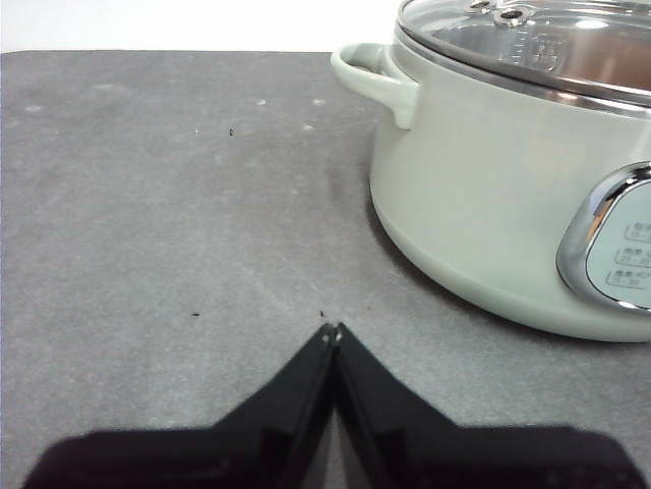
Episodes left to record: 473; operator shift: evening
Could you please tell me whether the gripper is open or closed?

The gripper looks closed, with its fingertips together.

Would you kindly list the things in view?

Pale green electric pot with glass lid, grey surface, black gripper

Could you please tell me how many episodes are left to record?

473 episodes

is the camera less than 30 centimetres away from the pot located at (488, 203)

yep

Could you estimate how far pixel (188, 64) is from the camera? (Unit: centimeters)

62.3 centimetres

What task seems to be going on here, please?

No specific task is clear, as the gripper is empty and not touching the electric pot.

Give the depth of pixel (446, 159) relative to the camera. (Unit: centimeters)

22.8 centimetres

